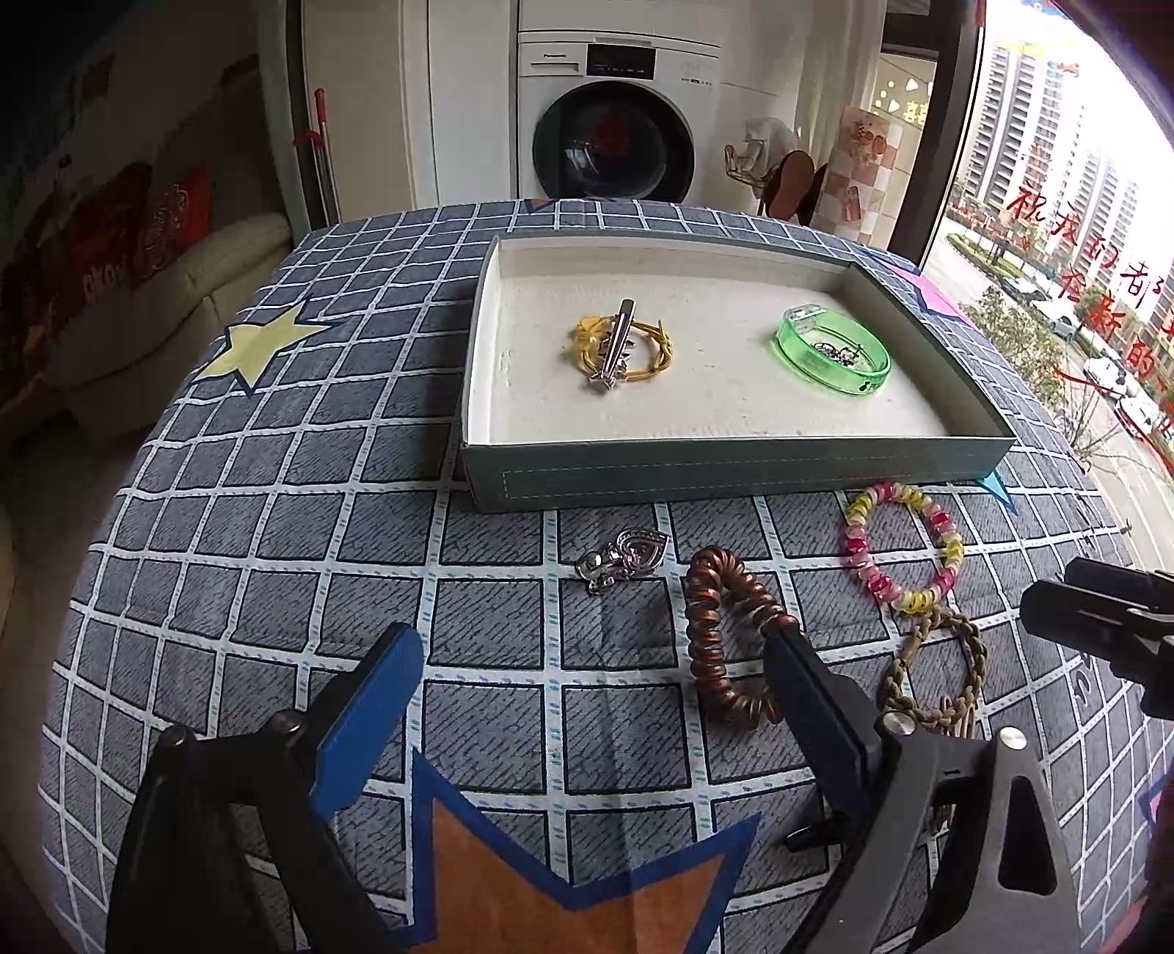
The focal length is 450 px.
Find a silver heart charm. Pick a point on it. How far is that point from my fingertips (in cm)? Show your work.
Where the fingertips would meet: pixel (590, 620), depth ≈ 13.1 cm
Silver heart charm: pixel (624, 561), depth ≈ 15.5 cm
Ahead = object depth - fingertip depth = 15.5 - 13.1 = 2.4 cm
Right of the fingertips ≈ 1.2 cm
Down from the fingertips ≈ -1.4 cm
Distance = sqrt(ahead^2 + right^2 + down^2) = sqrt(2.4^2 + 1.2^2 + (-1.4)^2) = 3.0 cm
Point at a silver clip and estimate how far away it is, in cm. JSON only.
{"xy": [621, 344], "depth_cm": 21.9}
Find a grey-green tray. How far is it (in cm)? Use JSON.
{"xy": [734, 481], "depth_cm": 17.0}
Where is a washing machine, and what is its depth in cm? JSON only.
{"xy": [616, 118], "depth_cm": 91.5}
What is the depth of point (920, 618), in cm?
14.5
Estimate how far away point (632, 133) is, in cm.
93.7
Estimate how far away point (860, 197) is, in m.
0.768
